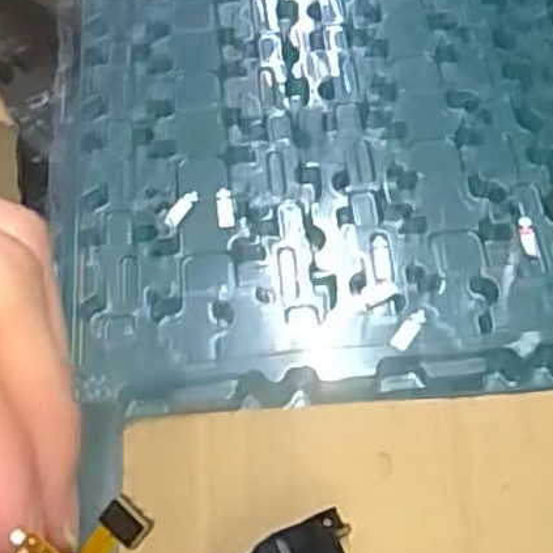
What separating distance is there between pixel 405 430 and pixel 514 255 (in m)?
0.08

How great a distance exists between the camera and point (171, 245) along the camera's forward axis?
13.02 inches

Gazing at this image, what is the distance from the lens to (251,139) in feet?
1.17

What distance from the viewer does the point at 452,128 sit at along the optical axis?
35.7cm

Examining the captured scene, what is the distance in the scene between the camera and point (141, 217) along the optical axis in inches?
13.33

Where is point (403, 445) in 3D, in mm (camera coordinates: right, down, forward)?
(42, 56, 294)

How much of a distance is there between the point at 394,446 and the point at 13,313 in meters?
0.17

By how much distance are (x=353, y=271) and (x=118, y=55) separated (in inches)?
5.72

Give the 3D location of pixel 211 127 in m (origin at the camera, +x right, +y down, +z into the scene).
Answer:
(-0.027, -0.062, 0.359)

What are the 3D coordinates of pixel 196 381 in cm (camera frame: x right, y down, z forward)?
(-2.6, 3.4, 29.7)

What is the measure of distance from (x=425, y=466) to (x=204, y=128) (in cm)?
16.1

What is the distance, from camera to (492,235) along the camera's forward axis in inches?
13.14

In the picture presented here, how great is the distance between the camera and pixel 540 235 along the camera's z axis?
333 millimetres

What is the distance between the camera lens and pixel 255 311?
0.32 m

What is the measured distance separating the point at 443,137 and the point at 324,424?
0.436 ft

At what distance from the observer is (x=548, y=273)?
1.068 feet

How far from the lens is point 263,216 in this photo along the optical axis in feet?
1.11

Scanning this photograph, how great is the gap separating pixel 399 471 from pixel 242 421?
2.13 inches
